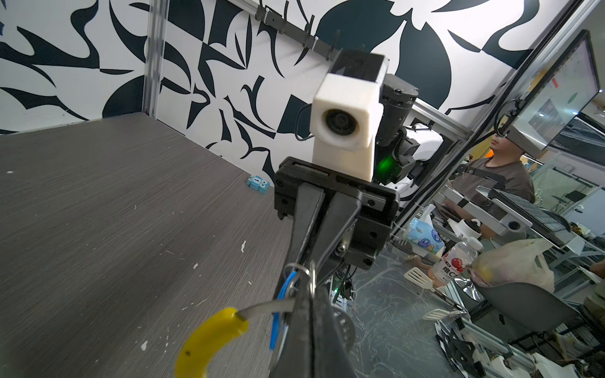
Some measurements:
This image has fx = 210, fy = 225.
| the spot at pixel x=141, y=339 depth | 0.31 meters |
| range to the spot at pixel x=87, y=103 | 0.61 meters |
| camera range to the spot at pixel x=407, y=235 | 0.77 meters |
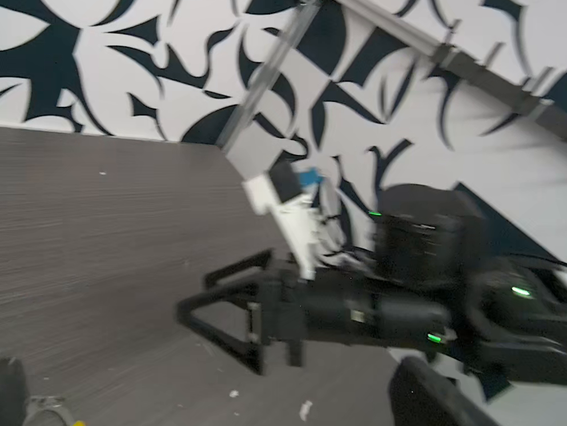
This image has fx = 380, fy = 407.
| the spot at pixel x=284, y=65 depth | 0.94 meters |
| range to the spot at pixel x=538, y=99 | 0.67 meters |
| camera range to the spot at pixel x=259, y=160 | 1.00 meters |
